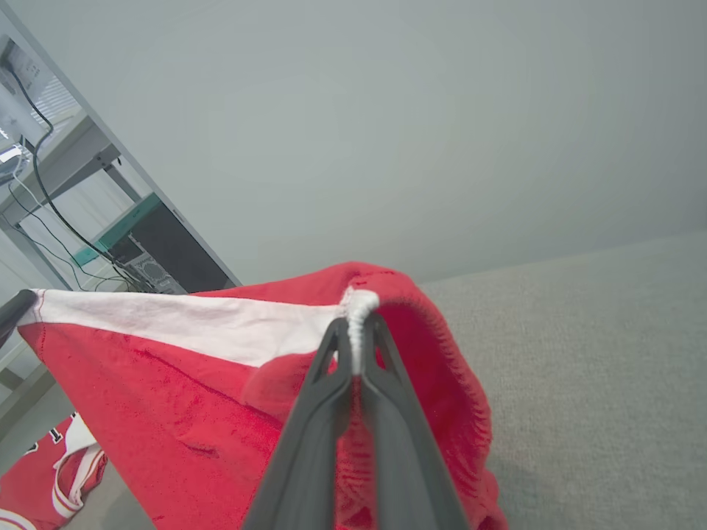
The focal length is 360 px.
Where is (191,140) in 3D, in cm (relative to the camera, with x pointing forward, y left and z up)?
(66.4, 29.7, 22.8)

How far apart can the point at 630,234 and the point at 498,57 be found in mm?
331

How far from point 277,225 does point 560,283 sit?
0.55 metres

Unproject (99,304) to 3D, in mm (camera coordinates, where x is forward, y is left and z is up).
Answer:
(228, 161, -25)

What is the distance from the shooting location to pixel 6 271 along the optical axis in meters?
1.82

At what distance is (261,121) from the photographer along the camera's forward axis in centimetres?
60.1

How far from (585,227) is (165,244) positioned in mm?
1221

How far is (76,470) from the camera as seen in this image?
1.348ft

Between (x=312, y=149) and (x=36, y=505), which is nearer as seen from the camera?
(x=36, y=505)

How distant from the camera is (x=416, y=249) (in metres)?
0.69

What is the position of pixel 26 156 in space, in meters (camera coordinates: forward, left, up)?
(0.846, 0.788, 0.262)

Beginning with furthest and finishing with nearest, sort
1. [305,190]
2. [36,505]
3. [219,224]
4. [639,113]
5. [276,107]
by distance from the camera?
[219,224] → [305,190] → [276,107] → [639,113] → [36,505]

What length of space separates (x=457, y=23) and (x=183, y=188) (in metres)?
0.58

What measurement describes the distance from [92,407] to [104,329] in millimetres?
46

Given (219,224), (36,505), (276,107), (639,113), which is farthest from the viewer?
(219,224)

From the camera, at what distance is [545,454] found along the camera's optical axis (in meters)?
0.22

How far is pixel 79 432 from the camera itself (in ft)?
1.45

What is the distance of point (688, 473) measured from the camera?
0.18 metres

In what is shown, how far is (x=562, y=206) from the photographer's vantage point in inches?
21.74

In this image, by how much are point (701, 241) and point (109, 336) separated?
0.45 m

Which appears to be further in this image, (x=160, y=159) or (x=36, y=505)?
(x=160, y=159)

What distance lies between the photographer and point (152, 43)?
55.8cm

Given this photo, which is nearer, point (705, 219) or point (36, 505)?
point (36, 505)
